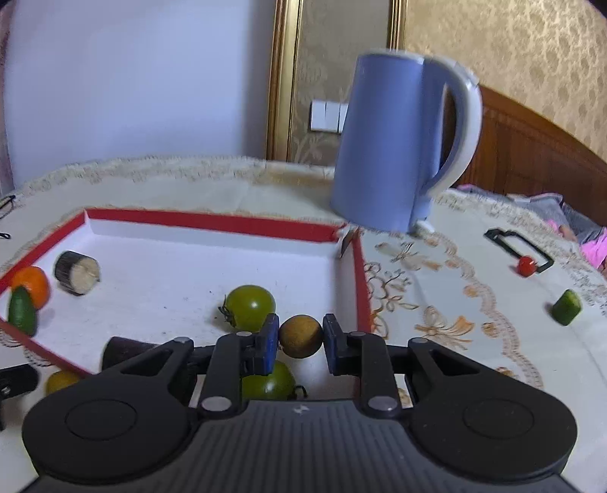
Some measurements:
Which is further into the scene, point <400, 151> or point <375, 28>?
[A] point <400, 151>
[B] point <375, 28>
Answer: [B] point <375, 28>
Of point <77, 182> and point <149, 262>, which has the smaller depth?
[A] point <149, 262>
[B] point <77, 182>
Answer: [A] point <149, 262>
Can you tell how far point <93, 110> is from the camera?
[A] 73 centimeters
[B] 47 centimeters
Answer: [A] 73 centimeters
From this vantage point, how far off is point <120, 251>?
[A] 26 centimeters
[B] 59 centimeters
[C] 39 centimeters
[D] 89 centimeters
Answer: [A] 26 centimeters
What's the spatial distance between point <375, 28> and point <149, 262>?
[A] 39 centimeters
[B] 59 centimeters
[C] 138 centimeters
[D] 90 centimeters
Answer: [D] 90 centimeters
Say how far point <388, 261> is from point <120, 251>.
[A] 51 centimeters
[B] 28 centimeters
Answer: [B] 28 centimeters
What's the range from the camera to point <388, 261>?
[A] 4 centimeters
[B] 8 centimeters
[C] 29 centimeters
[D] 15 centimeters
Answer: [C] 29 centimeters
